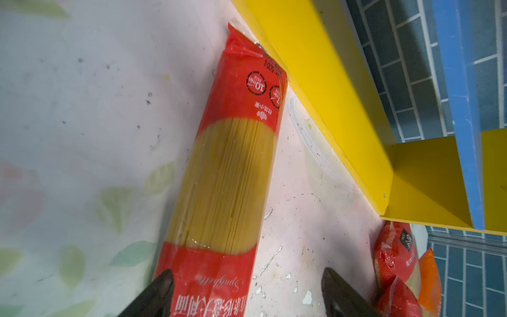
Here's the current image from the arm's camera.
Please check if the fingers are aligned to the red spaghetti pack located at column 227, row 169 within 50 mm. yes
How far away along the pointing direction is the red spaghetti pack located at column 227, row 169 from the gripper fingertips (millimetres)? 66 mm from the fingertips.
